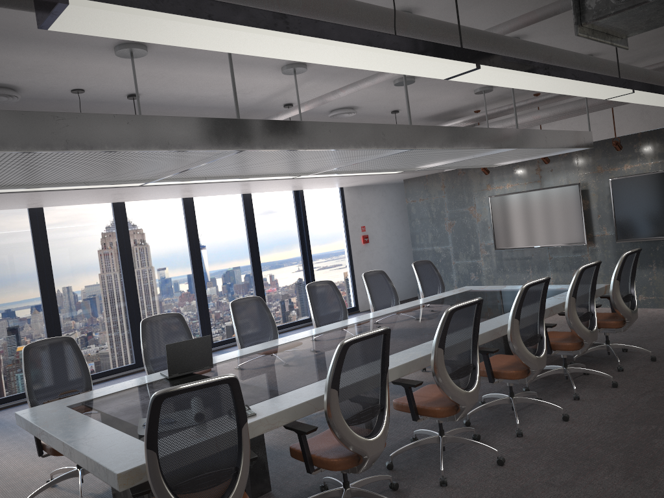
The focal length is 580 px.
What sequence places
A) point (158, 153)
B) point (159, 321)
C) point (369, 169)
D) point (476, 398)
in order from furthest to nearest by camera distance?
point (369, 169) > point (159, 321) > point (476, 398) > point (158, 153)

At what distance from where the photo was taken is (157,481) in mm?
2566

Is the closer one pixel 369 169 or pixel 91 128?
pixel 91 128

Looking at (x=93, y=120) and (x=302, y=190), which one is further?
(x=302, y=190)

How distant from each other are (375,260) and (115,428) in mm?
9006

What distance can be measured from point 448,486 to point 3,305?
20.9ft

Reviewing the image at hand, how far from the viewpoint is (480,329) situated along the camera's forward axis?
190 inches

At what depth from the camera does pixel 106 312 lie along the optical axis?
27.6 ft

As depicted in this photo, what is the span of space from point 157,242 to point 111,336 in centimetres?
158

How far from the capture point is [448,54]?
107 inches

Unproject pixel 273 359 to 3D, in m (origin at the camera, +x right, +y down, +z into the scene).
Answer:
(-0.48, 0.91, 4.73)

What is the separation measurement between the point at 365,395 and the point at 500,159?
440 cm

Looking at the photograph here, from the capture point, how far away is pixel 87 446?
312 centimetres

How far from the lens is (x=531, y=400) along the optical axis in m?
4.67

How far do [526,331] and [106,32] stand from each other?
3.84 meters

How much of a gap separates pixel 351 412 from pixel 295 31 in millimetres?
2122

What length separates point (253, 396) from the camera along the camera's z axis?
3693 millimetres

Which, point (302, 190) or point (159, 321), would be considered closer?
point (159, 321)

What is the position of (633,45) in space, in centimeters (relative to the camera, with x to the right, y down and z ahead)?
(339, -229, 647)

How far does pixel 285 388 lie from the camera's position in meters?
3.79

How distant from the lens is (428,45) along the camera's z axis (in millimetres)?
2630

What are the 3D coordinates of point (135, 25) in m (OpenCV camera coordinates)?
(-0.61, -0.69, 1.78)

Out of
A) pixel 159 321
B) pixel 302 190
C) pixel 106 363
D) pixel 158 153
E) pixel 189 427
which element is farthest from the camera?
pixel 302 190
